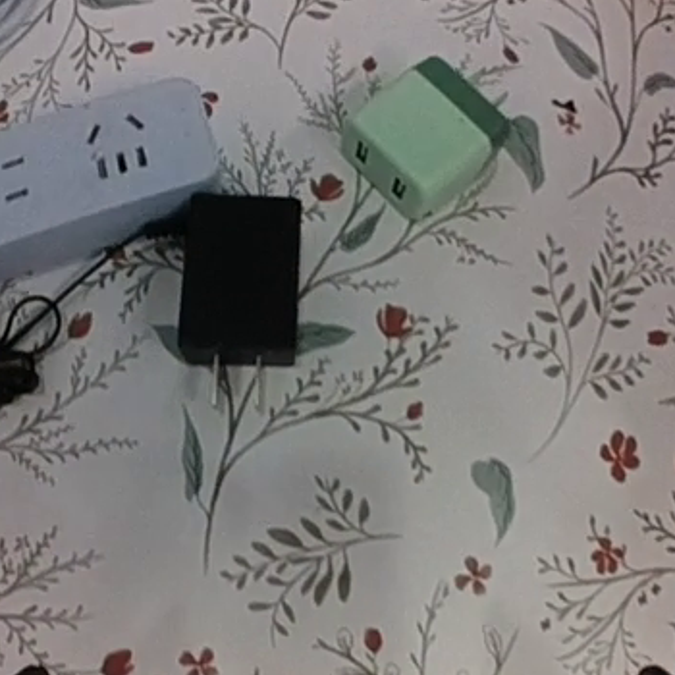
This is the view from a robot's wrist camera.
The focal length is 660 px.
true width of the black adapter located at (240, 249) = 0.033 m.
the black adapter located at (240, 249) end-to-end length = 0.051 m.
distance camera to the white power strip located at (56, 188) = 0.184 m.
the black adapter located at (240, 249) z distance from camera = 0.191 m.
